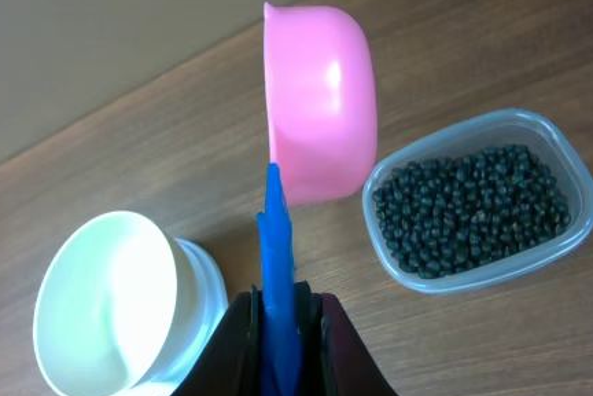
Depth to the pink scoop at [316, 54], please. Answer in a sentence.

The pink scoop at [316, 54] appears at a camera distance of 13.1 cm.

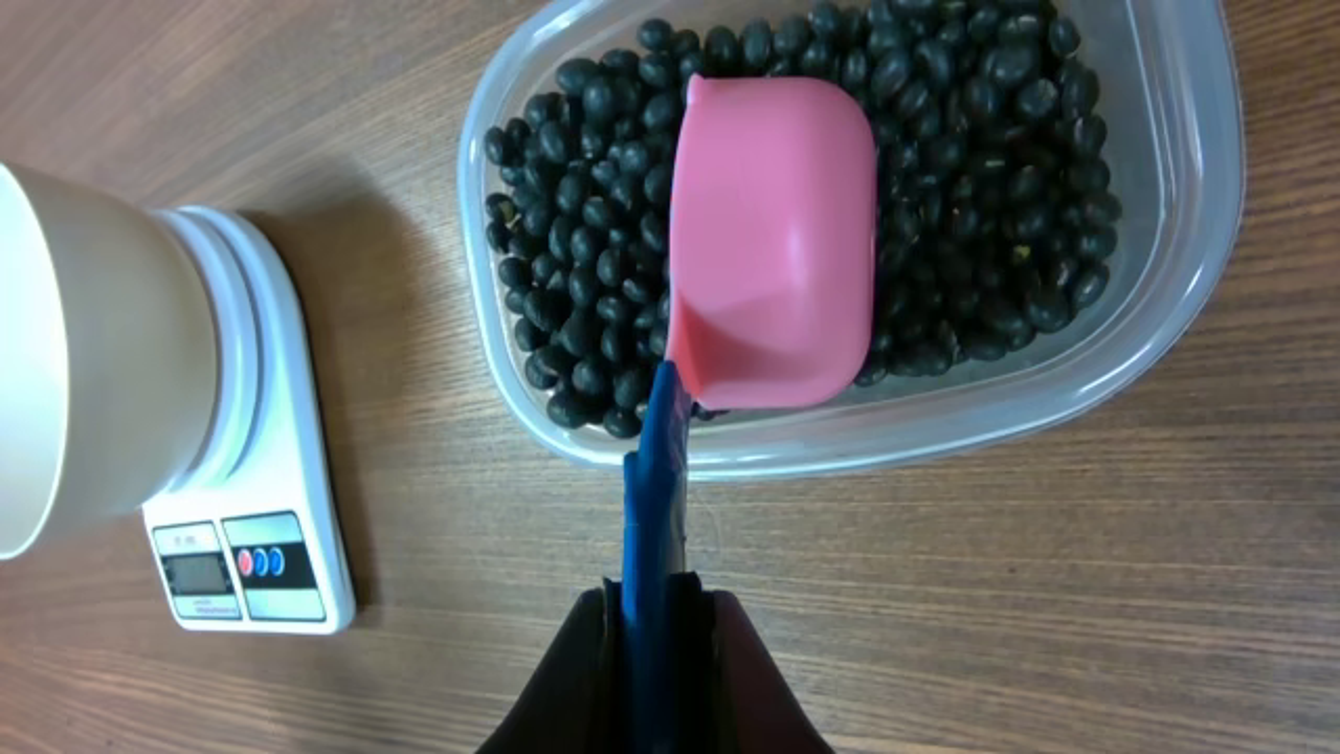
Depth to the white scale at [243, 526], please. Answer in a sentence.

The white scale at [243, 526] appears at a camera distance of 33.2 cm.

